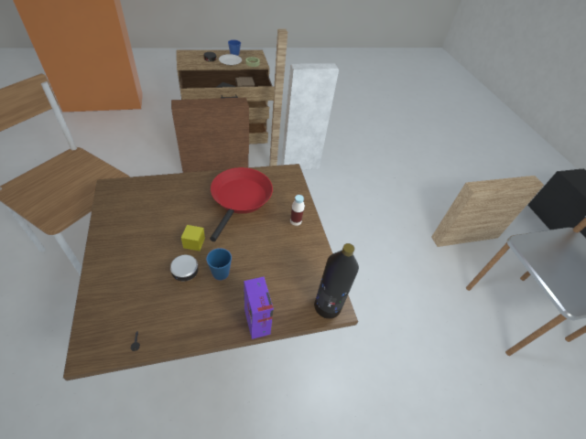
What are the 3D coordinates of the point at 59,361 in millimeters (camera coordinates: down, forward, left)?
(632, 1565, 1035)

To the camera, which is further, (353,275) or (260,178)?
(260,178)

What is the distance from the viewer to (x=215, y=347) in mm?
1001

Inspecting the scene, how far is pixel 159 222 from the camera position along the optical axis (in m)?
1.277

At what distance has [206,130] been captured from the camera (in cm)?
220.6

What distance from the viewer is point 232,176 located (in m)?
1.446

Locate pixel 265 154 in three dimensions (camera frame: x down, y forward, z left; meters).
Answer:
(-0.494, 2.660, 0.211)

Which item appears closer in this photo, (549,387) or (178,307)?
(178,307)

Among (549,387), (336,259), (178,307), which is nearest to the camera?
(336,259)

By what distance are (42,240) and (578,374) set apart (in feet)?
9.545

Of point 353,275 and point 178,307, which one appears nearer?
point 353,275

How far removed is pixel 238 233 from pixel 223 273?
207 mm

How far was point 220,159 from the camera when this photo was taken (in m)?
2.402

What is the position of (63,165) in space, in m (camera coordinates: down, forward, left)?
(-0.267, 1.727, 1.124)

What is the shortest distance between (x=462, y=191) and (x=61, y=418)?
216.3cm

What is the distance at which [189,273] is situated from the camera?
1112 mm

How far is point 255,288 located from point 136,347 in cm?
37.2

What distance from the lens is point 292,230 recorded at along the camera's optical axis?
131.2cm

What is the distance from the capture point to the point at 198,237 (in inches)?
46.41

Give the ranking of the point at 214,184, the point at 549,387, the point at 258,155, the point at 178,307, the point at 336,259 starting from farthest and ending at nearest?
the point at 258,155 → the point at 549,387 → the point at 214,184 → the point at 178,307 → the point at 336,259

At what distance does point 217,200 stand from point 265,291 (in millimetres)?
514

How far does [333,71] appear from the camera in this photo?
2.048 meters

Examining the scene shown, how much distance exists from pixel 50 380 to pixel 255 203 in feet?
3.855
